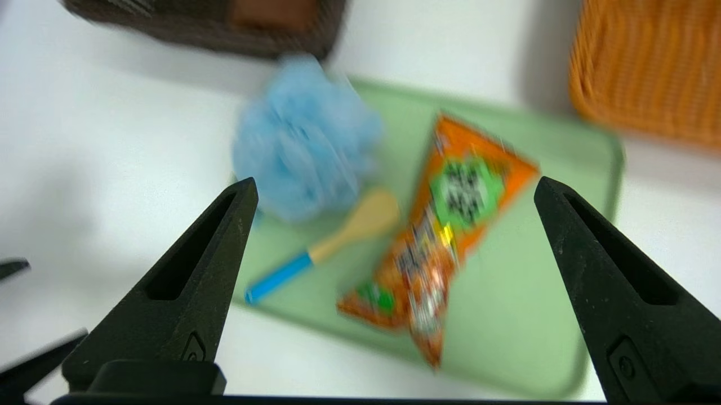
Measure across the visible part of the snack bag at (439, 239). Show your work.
Real size ≈ 20.4 cm
Edges: (391, 329), (494, 140)
Size in pixels = sqrt((494 - 391)^2 + (329 - 140)^2) = 215 px
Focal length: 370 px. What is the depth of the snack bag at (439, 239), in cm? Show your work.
Depth = focal length * real size / size in pixels = 370 * 20.4 / 215 = 35.1 cm
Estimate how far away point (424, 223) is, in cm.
32.0
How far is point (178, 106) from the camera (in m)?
0.448
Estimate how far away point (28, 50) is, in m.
0.503
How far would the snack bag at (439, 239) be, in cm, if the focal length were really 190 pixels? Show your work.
Depth = focal length * real size / size in pixels = 190 * 20.4 / 215 = 18.0 cm
